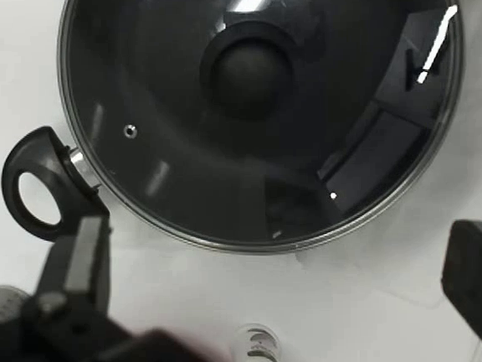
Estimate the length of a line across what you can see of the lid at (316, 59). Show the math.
True size: about 25.2 cm
Edge pixels: (60, 59), (458, 59)
Size in the image = 458 - 60 = 398 px
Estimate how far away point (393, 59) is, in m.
0.421
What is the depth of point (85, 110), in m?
0.431
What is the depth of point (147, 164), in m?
0.452
